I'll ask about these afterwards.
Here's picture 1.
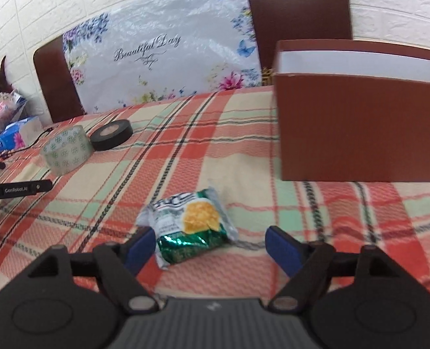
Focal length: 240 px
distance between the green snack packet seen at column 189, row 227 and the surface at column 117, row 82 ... 20.0 inches.
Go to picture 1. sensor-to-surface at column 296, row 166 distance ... 8.5 inches.
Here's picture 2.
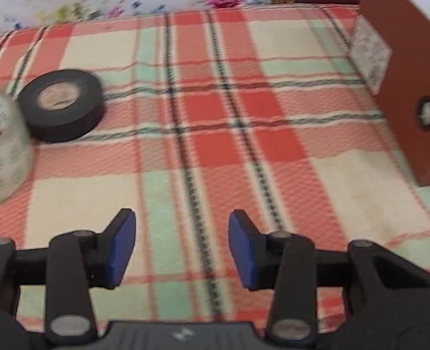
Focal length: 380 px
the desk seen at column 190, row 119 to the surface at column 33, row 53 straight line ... 7.8 inches.
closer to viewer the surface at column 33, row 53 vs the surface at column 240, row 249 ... The surface at column 240, row 249.
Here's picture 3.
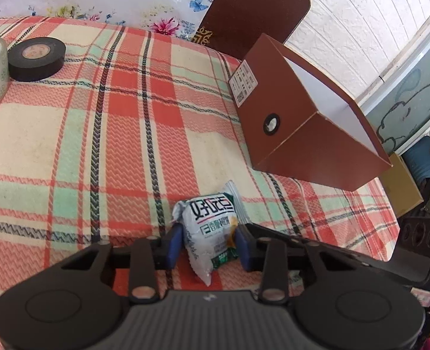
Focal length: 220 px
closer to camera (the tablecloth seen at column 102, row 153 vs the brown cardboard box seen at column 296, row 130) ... The tablecloth.
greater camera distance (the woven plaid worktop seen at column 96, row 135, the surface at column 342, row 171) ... The surface at column 342, row 171.
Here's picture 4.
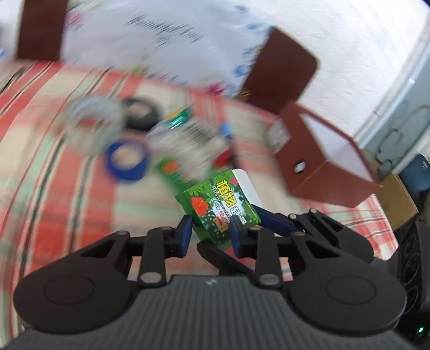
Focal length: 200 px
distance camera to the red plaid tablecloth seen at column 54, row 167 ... 7.5 inches.
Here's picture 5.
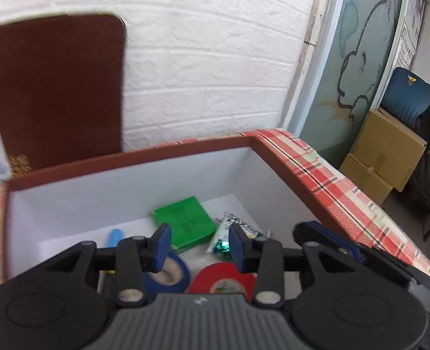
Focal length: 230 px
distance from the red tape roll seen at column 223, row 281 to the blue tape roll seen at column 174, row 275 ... 2.0 inches.
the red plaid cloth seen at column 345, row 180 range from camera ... 18.4 inches.
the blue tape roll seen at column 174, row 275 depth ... 8.4 inches.
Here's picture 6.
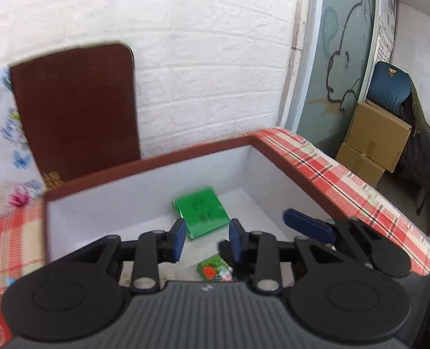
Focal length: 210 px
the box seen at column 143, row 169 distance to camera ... 9.0 inches.
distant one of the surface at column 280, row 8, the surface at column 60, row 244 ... The surface at column 280, row 8.
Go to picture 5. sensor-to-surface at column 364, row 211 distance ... 15.6 inches.
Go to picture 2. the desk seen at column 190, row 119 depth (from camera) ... 11.6 inches.
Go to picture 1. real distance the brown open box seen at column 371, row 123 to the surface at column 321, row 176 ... 2.8 inches.
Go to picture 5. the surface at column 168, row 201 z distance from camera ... 11.2 inches.
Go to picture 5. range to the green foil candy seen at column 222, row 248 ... 10.2 inches.
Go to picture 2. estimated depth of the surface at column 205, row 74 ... 13.1 inches.
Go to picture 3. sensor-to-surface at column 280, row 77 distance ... 9.1 inches.
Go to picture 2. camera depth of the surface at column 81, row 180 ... 9.9 inches.
